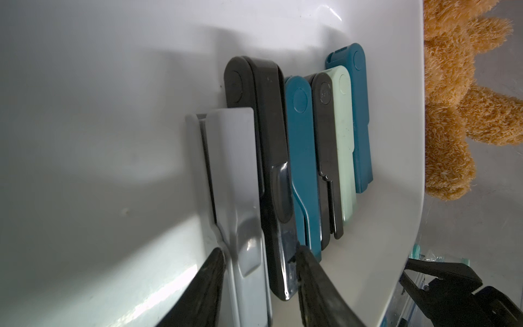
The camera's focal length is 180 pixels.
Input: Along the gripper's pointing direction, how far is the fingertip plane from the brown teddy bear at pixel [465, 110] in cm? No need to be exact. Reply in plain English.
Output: Measured along the approach axis, the fingertips are short of the brown teddy bear at pixel [465, 110] by 21 centimeters.
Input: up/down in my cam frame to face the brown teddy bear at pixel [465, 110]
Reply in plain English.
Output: Seen from the hand camera, aiming at the brown teddy bear at pixel [465, 110] calls for a shift up.
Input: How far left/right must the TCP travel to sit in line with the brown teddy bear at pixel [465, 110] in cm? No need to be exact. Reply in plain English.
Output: For the fingers to line up with the brown teddy bear at pixel [465, 110], the hand should shift 30 centimeters right.
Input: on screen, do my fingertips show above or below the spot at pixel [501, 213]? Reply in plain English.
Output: The fingertips appear below the spot at pixel [501, 213] in the 2D image.
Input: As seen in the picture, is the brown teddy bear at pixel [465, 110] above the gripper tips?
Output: Yes.
